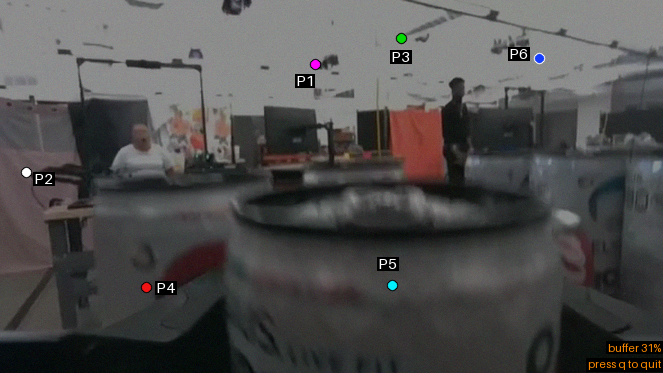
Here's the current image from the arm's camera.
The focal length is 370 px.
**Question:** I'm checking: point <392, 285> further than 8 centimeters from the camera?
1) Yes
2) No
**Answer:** 2

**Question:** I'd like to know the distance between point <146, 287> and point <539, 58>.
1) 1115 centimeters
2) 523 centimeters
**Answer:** 2

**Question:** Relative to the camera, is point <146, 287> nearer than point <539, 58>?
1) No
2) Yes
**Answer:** 2

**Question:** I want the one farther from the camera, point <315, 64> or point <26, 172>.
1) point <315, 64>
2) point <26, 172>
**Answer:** 1

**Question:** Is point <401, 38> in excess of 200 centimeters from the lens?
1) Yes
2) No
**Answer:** 1

